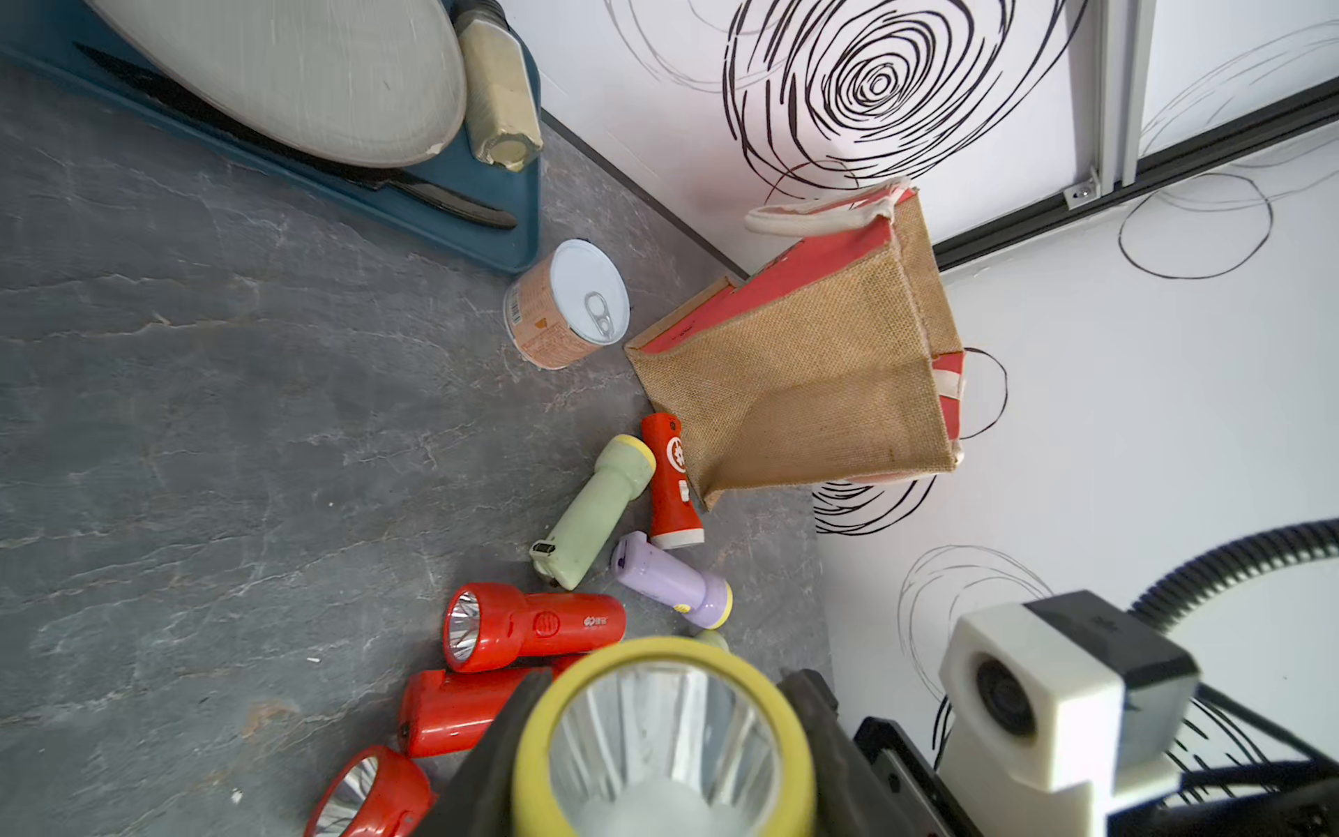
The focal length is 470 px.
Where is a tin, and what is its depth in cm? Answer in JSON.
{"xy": [568, 304], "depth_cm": 32.7}
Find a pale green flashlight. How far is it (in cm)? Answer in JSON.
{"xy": [599, 506], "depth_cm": 34.8}
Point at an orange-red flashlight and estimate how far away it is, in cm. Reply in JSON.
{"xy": [675, 478], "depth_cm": 41.9}
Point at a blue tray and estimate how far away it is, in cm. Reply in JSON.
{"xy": [526, 189], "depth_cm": 39.1}
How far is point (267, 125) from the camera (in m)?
0.241
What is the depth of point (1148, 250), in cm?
55.7
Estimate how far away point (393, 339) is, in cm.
29.2
